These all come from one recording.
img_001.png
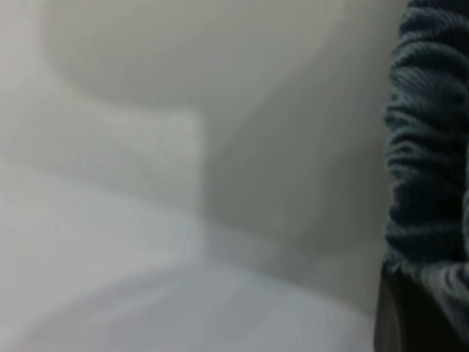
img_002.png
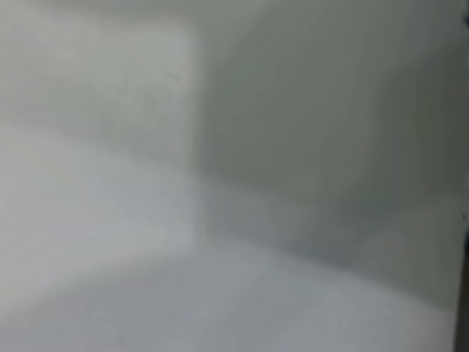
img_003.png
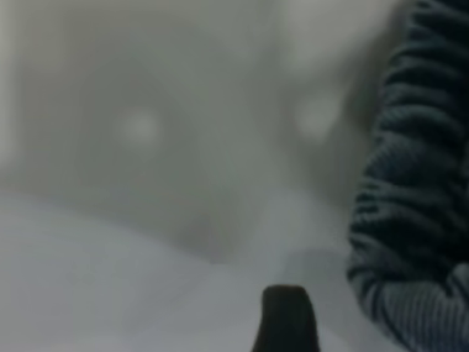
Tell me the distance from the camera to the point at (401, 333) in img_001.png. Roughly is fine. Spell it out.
nine centimetres

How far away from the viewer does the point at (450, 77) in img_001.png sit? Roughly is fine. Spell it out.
eleven centimetres

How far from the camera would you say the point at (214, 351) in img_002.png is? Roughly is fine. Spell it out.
fourteen centimetres

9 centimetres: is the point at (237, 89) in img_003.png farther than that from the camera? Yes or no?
yes

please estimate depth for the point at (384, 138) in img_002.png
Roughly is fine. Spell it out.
thirteen centimetres

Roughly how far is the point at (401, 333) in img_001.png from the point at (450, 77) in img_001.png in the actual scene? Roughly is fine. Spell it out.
five centimetres

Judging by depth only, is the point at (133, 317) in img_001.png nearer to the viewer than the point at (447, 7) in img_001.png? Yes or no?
no

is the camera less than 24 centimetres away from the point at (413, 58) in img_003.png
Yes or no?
yes

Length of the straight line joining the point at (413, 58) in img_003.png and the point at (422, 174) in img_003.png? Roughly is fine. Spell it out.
two centimetres

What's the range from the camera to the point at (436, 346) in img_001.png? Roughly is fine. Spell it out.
nine centimetres

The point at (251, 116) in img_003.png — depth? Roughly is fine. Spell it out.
fourteen centimetres

